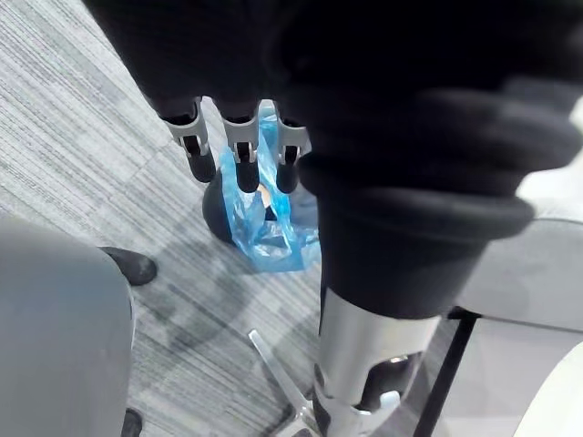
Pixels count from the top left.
Taking depth into account, what's the distance between the spot at pixel x=379, y=320 and the spot at pixel x=45, y=16?
A. 1573 mm
B. 757 mm
B
What is the direct line distance between the spot at pixel x=321, y=191 and the spot at pixel x=12, y=154?
A. 342 mm
B. 639 mm
B
Okay, the spot at pixel x=321, y=191 versus the spot at pixel x=45, y=16: which one's closer to the camera?
A. the spot at pixel x=321, y=191
B. the spot at pixel x=45, y=16
A
What is the depth value of the spot at pixel x=165, y=408?
A. 555 mm
B. 254 mm
A
